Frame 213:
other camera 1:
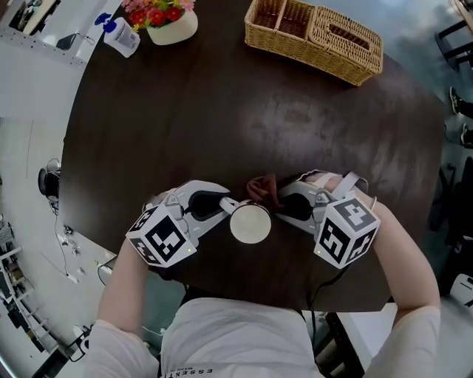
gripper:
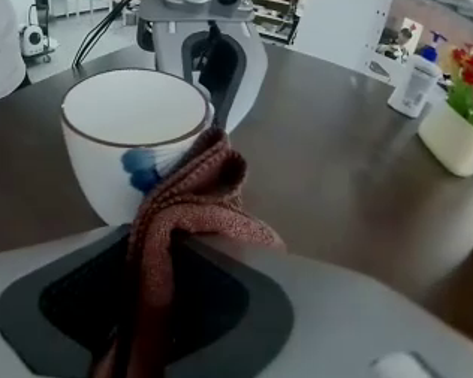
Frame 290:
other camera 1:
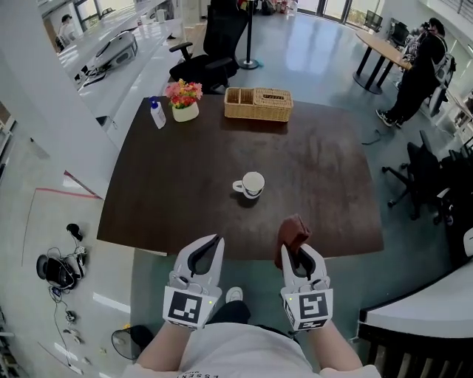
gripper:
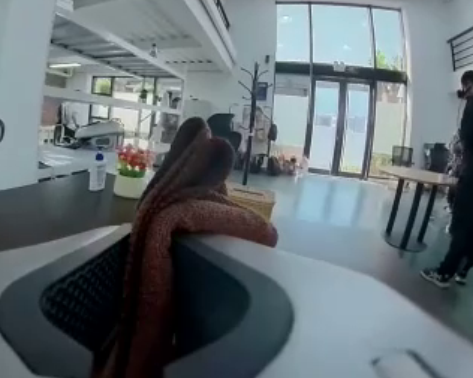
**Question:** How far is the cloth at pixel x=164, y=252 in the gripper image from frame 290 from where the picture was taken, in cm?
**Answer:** 9.4

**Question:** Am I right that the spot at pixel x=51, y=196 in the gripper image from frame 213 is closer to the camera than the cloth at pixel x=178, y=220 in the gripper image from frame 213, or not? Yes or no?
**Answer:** no

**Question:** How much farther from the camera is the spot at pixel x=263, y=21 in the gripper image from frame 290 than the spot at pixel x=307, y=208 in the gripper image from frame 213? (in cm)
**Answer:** 447.6

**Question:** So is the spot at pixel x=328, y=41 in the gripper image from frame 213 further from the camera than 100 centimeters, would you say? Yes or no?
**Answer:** no

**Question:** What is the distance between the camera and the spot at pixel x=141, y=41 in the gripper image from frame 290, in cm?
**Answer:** 340.2

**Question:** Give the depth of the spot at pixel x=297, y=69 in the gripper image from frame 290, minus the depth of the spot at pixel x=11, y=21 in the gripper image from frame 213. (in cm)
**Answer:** 495.5

